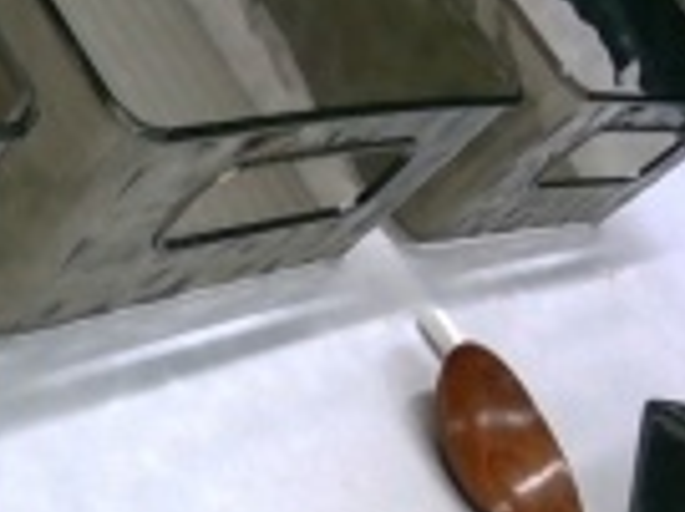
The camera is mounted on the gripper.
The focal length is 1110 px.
**Question:** For this image, determine the depth of the surface at (611, 17). Give it in cm.
**Answer:** The surface at (611, 17) sits about 49.3 centimeters away.

**Question:** For this image, determine the depth of the surface at (530, 159). Give it in cm.
**Answer:** The surface at (530, 159) sits about 37.0 centimeters away.

**Question:** For this image, determine the depth of the surface at (83, 220). Give it in cm.
**Answer:** The surface at (83, 220) sits about 22.3 centimeters away.

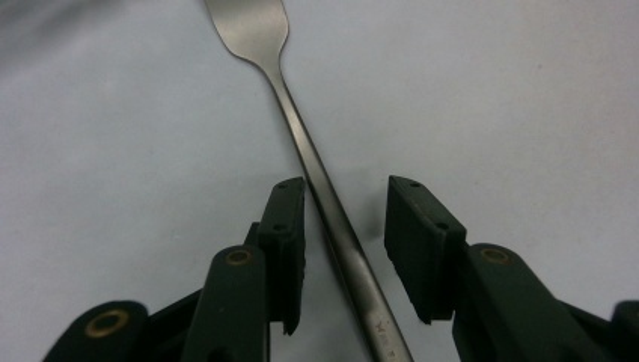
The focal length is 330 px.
**Question:** For this image, determine the depth of the surface at (311, 156). Give it in cm.
**Answer:** The surface at (311, 156) sits about 10.9 centimeters away.

**Question:** For this image, determine the depth of the surface at (556, 64). Give it in cm.
**Answer:** The surface at (556, 64) sits about 12.1 centimeters away.

**Question:** For this image, determine the depth of the surface at (157, 223). Give it in cm.
**Answer:** The surface at (157, 223) sits about 10.4 centimeters away.

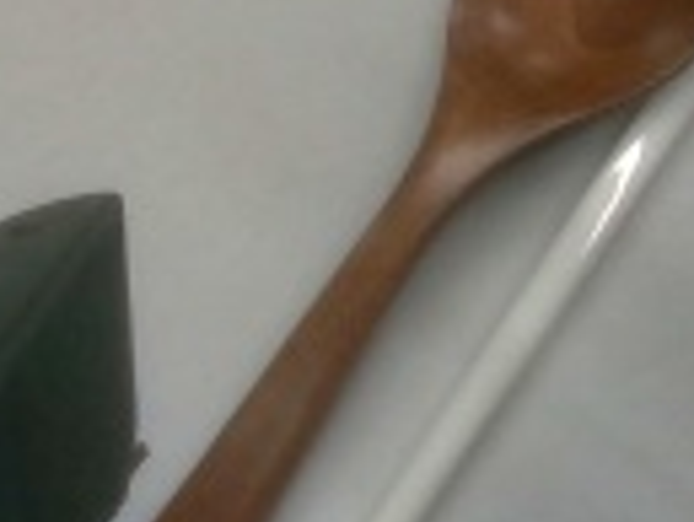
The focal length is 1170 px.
**Question:** For this image, determine the depth of the surface at (685, 239). Give it in cm.
**Answer:** The surface at (685, 239) sits about 16.8 centimeters away.

**Question:** For this image, determine the depth of the surface at (314, 45). Give it in cm.
**Answer:** The surface at (314, 45) sits about 18.5 centimeters away.

**Question:** For this image, determine the depth of the surface at (459, 508). Give it in cm.
**Answer:** The surface at (459, 508) sits about 16.4 centimeters away.

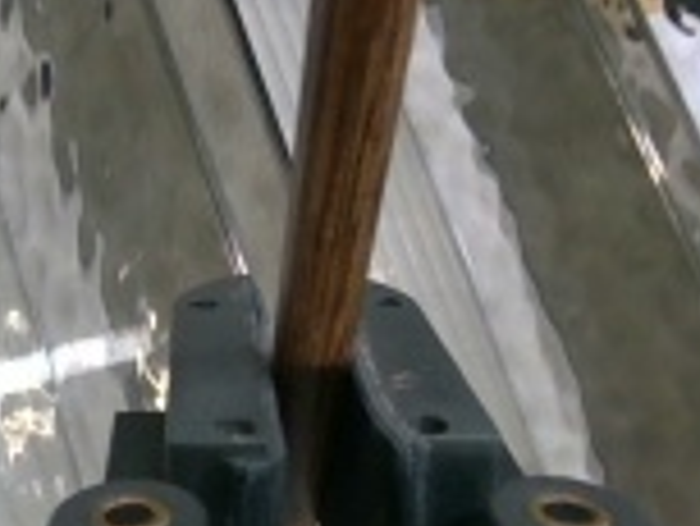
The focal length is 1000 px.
**Question:** For this image, determine the depth of the surface at (382, 11). Give it in cm.
**Answer:** The surface at (382, 11) sits about 7.1 centimeters away.

**Question:** For this image, determine the depth of the surface at (601, 505). Give it in cm.
**Answer:** The surface at (601, 505) sits about 7.5 centimeters away.

**Question:** For this image, determine the depth of the surface at (386, 313). Give it in cm.
**Answer:** The surface at (386, 313) sits about 10.4 centimeters away.

